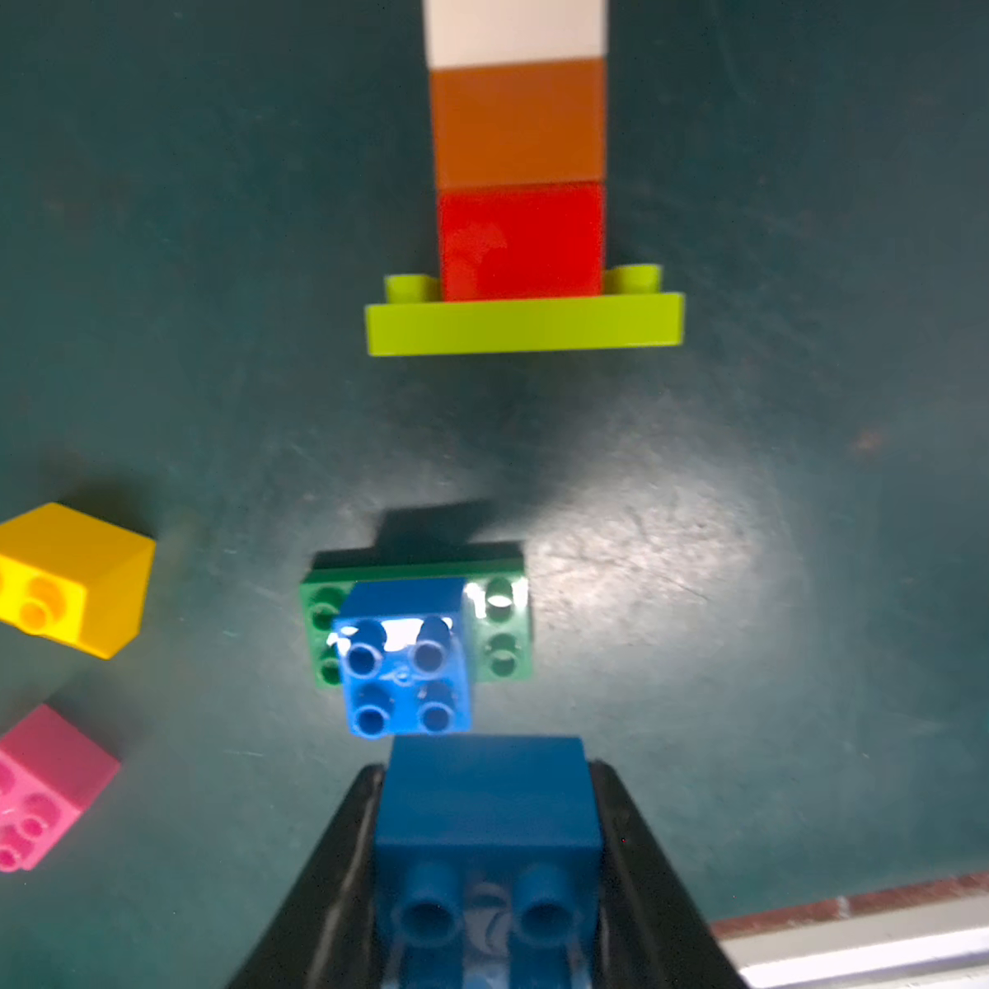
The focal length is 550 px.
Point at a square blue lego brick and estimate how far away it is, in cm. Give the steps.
Pixel: (396, 636)
Edges: (340, 661), (466, 654)
Apparent size = √((466 - 340)² + (661 - 654)²) = 126 px
Actual size ≈ 3.2 cm
Depth = focal length · actual size / apparent size = 550 · 3.2 / 126 = 14.0 cm
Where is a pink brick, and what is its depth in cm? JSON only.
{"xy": [39, 777], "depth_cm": 16.9}
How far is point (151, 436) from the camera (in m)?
0.159
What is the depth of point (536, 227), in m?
0.110
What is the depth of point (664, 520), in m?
0.157
